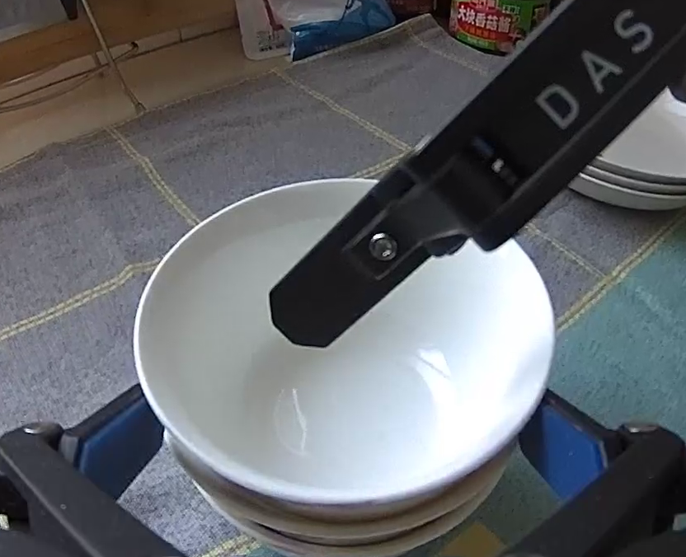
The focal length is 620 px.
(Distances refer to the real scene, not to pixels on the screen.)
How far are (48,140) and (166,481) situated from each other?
0.287 m

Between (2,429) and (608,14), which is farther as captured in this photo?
(2,429)

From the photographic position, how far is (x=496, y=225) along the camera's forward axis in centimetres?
8.9

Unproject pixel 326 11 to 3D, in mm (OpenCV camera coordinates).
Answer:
(-14, -223, 481)

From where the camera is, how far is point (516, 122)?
8.4 centimetres

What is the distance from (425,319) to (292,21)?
1.258 feet

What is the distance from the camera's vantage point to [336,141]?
39.6cm

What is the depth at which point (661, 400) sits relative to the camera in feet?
0.806

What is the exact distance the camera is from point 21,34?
0.349 m

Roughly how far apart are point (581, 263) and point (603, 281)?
17 millimetres

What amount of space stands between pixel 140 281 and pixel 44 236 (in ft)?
0.242

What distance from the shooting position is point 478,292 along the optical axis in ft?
0.560

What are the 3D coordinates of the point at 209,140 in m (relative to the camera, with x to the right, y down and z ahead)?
(-0.087, -0.090, 0.392)

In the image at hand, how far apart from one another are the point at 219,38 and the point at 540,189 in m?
0.516

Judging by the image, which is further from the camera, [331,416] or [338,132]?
[338,132]

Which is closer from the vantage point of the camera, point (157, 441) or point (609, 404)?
point (157, 441)

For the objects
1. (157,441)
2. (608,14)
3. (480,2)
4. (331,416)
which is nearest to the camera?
(608,14)

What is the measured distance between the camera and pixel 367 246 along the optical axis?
0.110 m

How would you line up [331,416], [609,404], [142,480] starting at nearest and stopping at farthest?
[331,416] → [142,480] → [609,404]

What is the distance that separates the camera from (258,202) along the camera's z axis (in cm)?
18.7

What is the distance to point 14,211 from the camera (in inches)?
12.85

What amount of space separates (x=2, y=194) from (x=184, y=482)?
0.777ft

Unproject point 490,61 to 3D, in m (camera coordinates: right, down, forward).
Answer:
(0.129, -0.190, 0.507)
